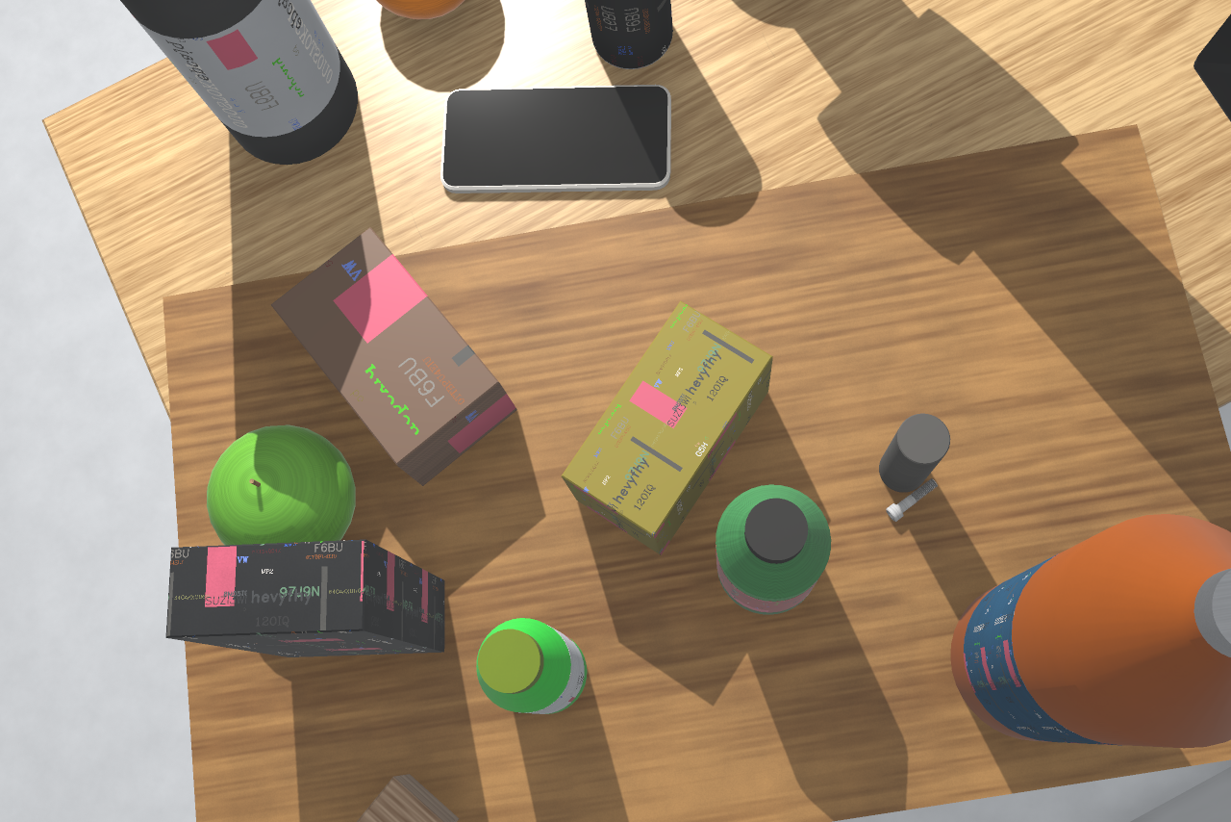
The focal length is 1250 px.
Q: whether the surface at <1113, 686> is farther from the viewer than the bottle at <771, 549>
Reply YES or NO.
A: NO
Q: how far is it the box at <394, 357> to the cylinder at <914, 452>
[centimeters] Roughly is fine.
A: It's about 29 cm.
Q: I'd like the distance from the camera to the cylinder at <914, 452>. [centimeters] Roughly is fine.
A: Around 65 cm.
Q: Which one is closer up, the surface at <1159, 653> or the box at <394, 357>?
A: The surface at <1159, 653> is nearer the lens.
Q: Check if the surface at <865, 809> is closer to camera than the surface at <768, 551>. Reply YES or NO.
A: NO
Q: Depth ordering question: the surface at <18, 152> in front of the surface at <427, 604> relative to the camera? Reply YES or NO.
A: NO
Q: Depth estimate for the surface at <695, 453>, please. [centimeters] Roughly is fine.
A: Around 67 cm.
